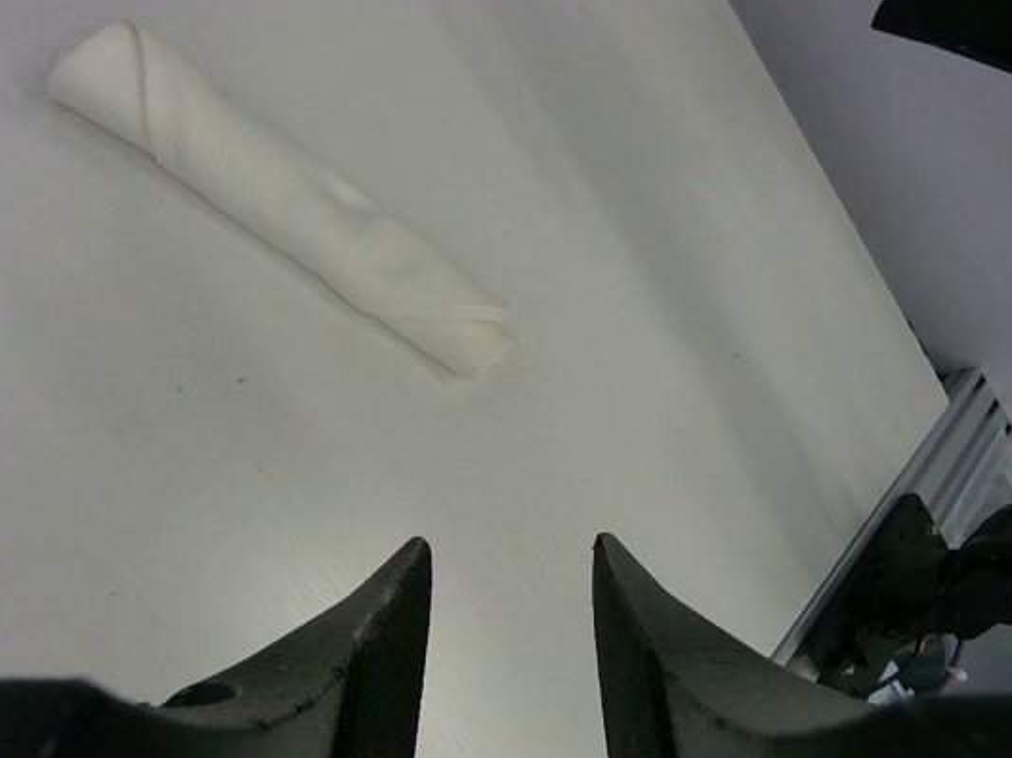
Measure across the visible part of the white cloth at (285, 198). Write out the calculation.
Physical span ≈ 5.0 cm
Edge pixels: (260, 237), (313, 159)
Span in pixels = √((313 − 260)² + (237 − 159)²) = 94 px
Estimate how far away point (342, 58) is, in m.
0.436
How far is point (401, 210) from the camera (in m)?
0.438
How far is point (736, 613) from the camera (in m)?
0.519
